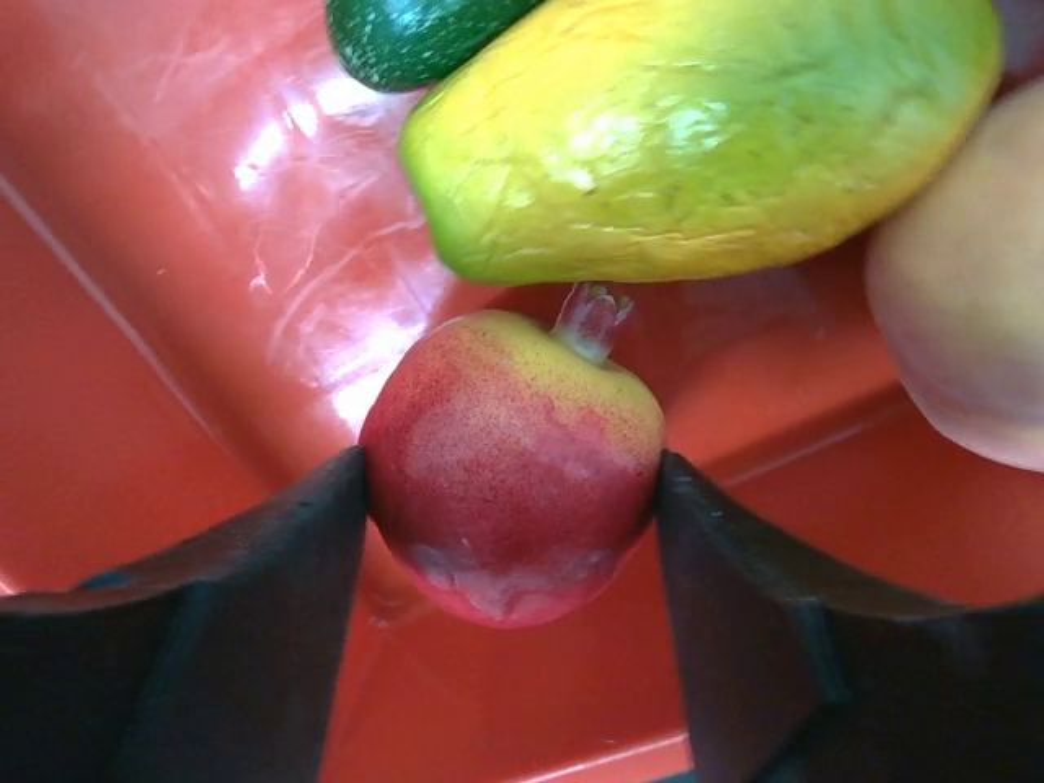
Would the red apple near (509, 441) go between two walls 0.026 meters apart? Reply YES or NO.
NO

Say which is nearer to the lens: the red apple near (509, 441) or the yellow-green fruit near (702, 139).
The yellow-green fruit is nearer.

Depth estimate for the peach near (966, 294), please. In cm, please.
It's roughly 11 centimeters from the lens.

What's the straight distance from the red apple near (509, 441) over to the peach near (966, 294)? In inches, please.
Best guess: 3 inches.

